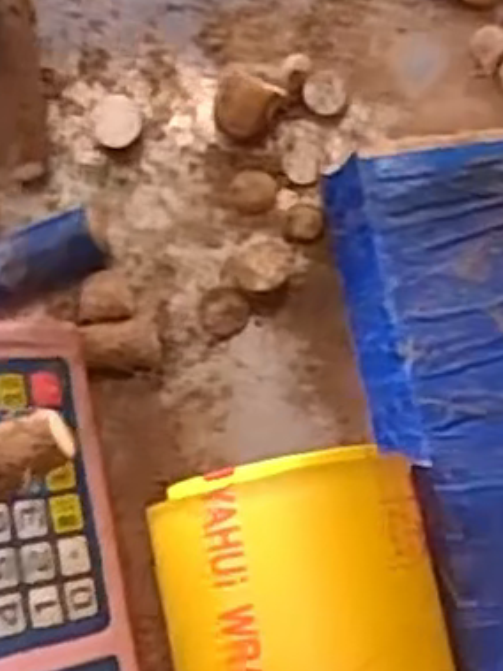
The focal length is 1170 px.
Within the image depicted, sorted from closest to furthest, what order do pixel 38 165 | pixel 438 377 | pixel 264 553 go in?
pixel 264 553
pixel 438 377
pixel 38 165

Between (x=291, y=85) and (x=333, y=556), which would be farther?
(x=291, y=85)

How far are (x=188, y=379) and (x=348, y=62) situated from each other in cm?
16.7

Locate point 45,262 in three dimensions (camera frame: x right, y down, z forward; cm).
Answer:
(-9.0, -3.2, 51.3)

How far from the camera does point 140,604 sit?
0.51m

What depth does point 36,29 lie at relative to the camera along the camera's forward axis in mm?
548

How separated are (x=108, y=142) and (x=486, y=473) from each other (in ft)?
0.74

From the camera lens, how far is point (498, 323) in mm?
471

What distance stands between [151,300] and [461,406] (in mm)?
153

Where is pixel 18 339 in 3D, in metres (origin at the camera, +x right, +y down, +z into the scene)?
(-0.095, 0.001, 0.481)

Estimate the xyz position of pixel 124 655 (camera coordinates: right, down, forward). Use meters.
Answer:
(-0.050, 0.127, 0.472)

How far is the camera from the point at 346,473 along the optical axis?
0.43m

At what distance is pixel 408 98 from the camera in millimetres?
547

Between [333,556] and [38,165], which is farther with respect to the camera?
[38,165]

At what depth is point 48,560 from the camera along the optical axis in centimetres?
46.3

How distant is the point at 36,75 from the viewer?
53.4 cm

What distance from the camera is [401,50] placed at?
0.55 m

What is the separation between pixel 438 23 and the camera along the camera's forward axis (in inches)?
21.73

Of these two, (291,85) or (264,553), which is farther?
(291,85)

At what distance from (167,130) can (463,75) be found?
0.14 m

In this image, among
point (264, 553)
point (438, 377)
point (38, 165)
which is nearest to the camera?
point (264, 553)

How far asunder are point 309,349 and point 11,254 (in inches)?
5.38
